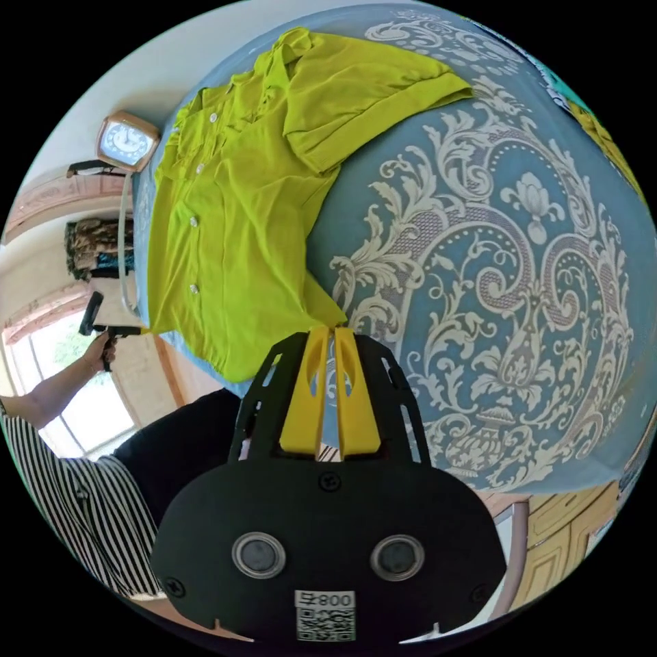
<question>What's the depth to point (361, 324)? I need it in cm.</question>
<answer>Around 23.3cm.</answer>
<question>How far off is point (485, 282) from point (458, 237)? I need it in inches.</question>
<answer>It comes to 2.1in.</answer>
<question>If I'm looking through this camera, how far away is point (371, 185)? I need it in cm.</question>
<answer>17.8cm, roughly.</answer>
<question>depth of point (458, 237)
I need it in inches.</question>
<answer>Looks like 6.0in.</answer>
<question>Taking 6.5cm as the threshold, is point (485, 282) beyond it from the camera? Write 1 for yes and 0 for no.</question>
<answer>1</answer>
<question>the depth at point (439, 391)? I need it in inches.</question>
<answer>Point (439, 391) sits about 7.9in away.</answer>
